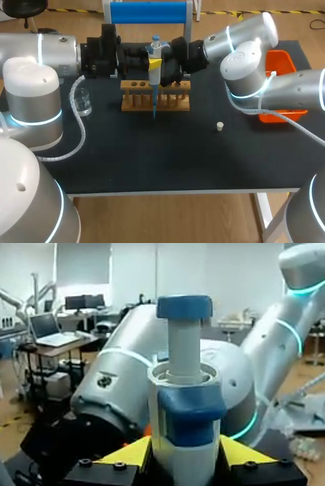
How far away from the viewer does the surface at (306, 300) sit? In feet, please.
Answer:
roughly 1.5 feet
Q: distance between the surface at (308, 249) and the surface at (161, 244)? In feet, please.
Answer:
roughly 16.8 feet
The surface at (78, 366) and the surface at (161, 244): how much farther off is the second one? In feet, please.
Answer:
roughly 7.1 feet
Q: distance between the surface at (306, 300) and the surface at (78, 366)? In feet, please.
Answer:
roughly 9.0 feet
